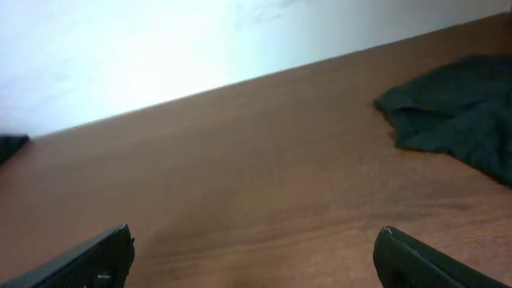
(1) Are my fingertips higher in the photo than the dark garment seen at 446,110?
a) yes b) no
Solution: b) no
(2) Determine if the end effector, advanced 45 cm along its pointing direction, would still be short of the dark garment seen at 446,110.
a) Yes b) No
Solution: b) No
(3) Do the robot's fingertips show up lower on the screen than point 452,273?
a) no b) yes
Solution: a) no
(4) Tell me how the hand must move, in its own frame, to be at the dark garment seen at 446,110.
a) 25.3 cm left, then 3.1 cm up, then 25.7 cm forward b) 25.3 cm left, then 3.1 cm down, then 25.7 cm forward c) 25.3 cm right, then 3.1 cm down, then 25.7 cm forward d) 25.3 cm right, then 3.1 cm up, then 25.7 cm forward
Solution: c) 25.3 cm right, then 3.1 cm down, then 25.7 cm forward
